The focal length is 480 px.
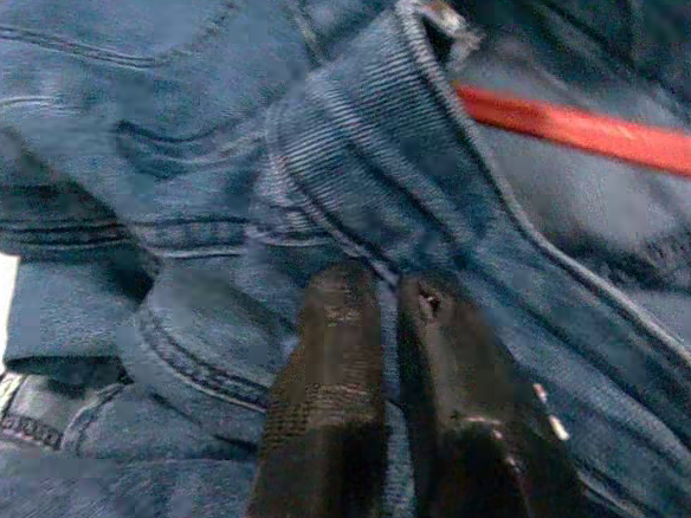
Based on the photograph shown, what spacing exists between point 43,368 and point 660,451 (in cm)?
15.0

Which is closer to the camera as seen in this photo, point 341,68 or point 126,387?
point 341,68

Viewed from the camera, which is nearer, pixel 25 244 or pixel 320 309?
pixel 320 309

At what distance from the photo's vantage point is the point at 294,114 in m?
0.09

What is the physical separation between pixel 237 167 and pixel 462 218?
0.171 ft

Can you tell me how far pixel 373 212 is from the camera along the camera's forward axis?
3.73 inches

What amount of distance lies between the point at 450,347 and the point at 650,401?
4.7 cm

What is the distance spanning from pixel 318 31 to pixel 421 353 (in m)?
0.08

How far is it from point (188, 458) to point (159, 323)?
0.096ft

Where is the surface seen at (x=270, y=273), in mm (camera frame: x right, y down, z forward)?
(-17, 3, 104)

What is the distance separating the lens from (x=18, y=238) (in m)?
0.14

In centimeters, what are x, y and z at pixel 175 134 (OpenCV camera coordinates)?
(-4.2, -3.1, 11.6)

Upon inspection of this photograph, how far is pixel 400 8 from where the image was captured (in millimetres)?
80

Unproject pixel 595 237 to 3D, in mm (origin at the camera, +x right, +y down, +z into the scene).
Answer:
(53, -5, 99)

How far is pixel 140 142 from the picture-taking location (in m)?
0.11

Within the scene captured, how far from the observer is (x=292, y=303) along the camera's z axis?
0.344 feet

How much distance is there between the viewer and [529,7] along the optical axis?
0.358 ft

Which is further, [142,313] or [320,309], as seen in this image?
[142,313]

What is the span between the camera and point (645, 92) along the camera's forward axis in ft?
0.35

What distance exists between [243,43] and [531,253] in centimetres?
8.5

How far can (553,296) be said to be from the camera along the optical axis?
0.299 ft
